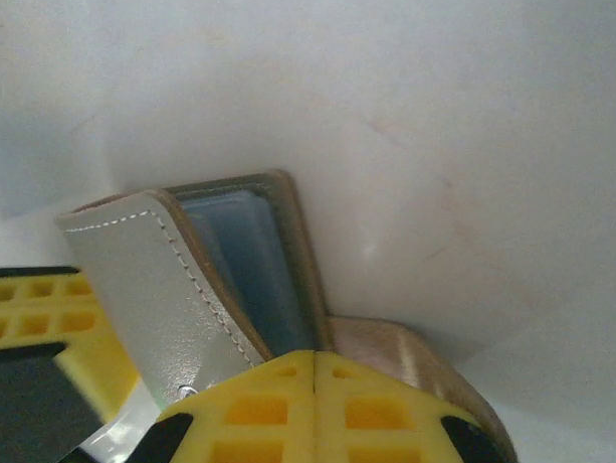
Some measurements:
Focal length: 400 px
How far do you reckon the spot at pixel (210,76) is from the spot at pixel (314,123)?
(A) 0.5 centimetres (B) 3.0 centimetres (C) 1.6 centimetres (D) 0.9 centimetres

(B)

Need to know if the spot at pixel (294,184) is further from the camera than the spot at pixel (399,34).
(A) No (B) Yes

(B)

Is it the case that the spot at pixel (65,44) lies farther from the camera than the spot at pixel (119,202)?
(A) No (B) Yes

(B)

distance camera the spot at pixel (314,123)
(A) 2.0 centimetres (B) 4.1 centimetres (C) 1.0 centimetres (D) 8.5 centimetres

(D)

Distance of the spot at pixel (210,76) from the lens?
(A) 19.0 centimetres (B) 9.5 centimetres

(B)

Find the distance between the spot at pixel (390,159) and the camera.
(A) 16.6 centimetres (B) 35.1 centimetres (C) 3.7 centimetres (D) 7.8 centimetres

(D)

